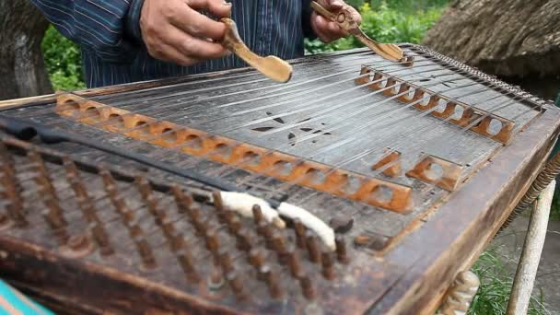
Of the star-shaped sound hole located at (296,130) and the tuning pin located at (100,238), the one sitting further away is the star-shaped sound hole.
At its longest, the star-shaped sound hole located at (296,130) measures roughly 8.3 cm.
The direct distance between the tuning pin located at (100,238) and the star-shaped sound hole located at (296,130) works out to 32.1 cm.
